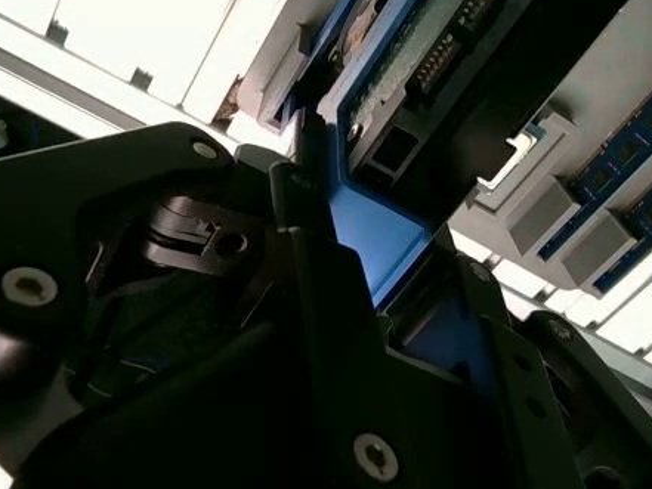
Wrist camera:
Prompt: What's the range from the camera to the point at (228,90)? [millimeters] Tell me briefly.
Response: Maybe 260 mm.

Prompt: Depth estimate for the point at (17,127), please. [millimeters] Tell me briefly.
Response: Somewhere near 1115 mm.

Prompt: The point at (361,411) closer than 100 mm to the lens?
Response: Yep

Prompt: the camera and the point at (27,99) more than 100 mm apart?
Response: Yep

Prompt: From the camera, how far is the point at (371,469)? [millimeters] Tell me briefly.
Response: Its depth is about 64 mm.

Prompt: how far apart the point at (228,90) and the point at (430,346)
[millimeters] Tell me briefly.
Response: The distance is about 182 mm.

